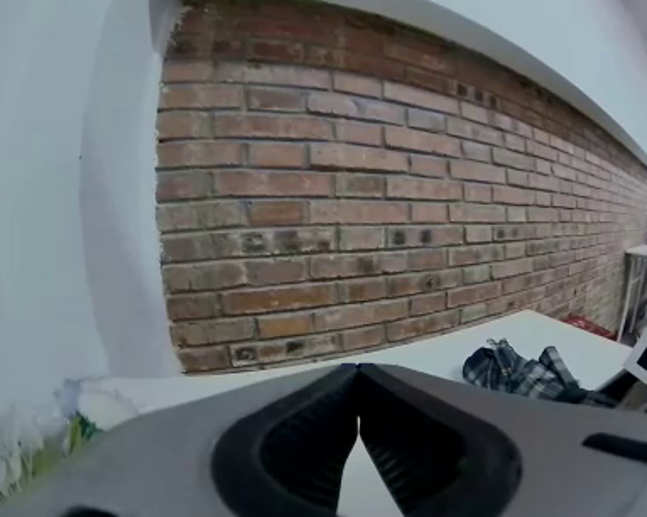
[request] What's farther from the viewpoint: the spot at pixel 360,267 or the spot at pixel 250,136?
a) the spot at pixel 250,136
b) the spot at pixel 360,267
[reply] b
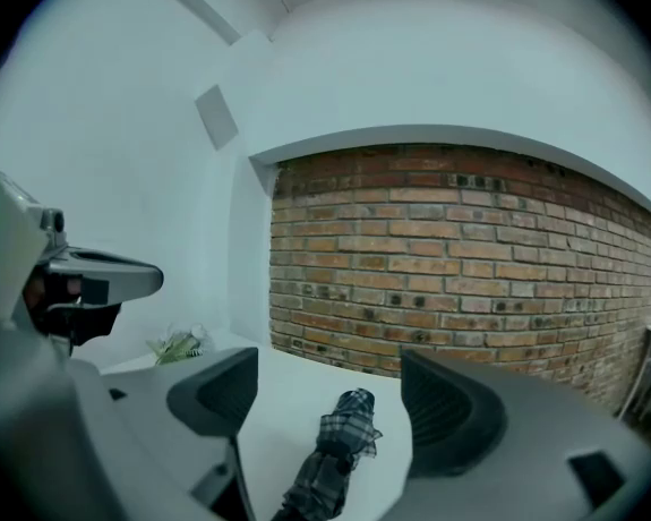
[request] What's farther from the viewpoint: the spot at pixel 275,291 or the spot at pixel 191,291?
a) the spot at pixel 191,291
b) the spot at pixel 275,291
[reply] b
